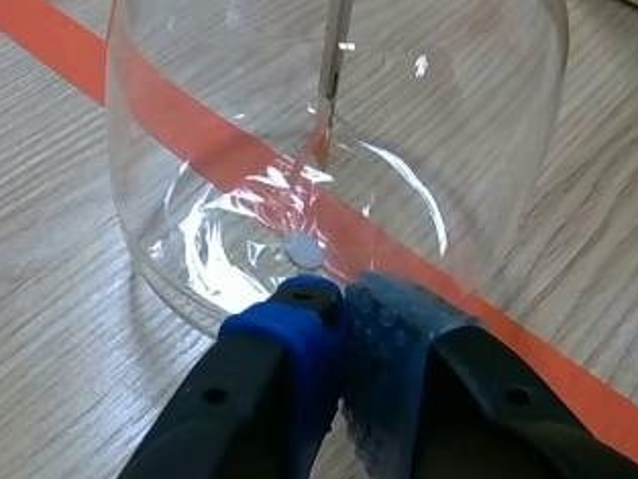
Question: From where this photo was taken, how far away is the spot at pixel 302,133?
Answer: 0.141m.

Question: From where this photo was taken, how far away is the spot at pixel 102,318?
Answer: 0.188m.

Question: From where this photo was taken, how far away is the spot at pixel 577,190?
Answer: 0.228m.

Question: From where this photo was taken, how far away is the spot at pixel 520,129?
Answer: 0.158m.

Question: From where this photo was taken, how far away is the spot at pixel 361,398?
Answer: 0.121m.

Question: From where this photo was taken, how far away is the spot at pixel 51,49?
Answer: 0.247m.

